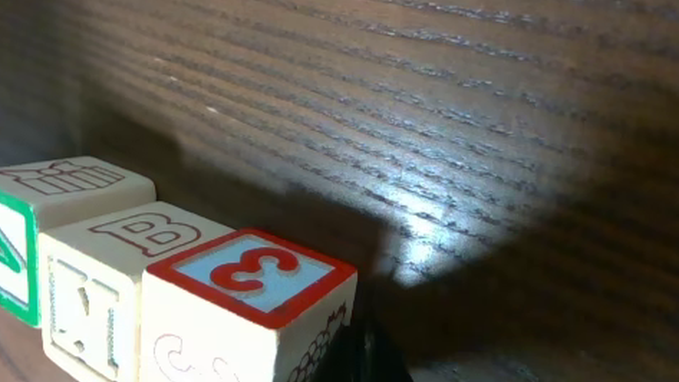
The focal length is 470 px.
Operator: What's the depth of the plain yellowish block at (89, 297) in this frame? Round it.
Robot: about 9 centimetres
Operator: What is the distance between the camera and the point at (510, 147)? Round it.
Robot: about 8 centimetres
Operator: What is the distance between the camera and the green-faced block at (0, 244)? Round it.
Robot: about 11 centimetres
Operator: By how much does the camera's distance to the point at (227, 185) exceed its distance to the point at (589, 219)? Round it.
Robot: about 4 centimetres
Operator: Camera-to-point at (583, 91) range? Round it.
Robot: about 7 centimetres
